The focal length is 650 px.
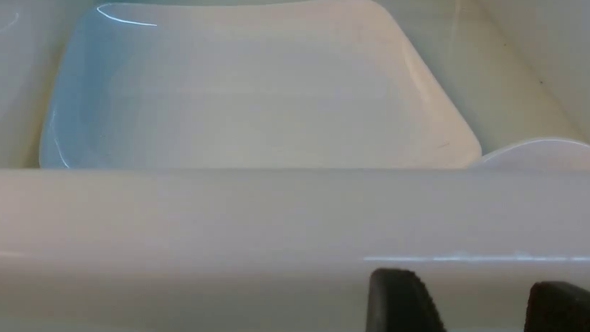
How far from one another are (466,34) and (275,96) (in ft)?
0.557

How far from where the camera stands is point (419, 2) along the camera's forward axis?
52.7 centimetres

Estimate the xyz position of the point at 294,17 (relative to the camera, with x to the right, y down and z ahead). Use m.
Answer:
(-0.001, -0.112, 0.485)

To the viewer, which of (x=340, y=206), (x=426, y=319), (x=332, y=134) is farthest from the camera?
(x=332, y=134)

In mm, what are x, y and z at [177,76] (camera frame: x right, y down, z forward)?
(-77, -59, 419)

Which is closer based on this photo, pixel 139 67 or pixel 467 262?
pixel 467 262

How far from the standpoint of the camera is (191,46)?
1.469 feet

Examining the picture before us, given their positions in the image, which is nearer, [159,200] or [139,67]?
[159,200]

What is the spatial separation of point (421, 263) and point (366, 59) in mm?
337

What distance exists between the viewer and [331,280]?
0.404 ft

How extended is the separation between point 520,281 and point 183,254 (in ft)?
0.209

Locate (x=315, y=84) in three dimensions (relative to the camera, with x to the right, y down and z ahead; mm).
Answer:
(13, -53, 422)

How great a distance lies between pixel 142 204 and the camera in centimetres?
12.9

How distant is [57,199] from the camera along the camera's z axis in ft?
0.420

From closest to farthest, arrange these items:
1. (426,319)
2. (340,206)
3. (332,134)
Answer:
(426,319) → (340,206) → (332,134)

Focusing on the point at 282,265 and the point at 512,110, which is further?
the point at 512,110

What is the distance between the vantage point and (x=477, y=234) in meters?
0.130

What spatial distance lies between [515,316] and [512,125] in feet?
0.951

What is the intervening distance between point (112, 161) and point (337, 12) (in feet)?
0.738

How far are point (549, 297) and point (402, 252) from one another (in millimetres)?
26

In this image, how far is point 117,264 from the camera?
12.0cm

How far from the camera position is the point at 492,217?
0.438 ft

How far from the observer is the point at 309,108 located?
401 mm
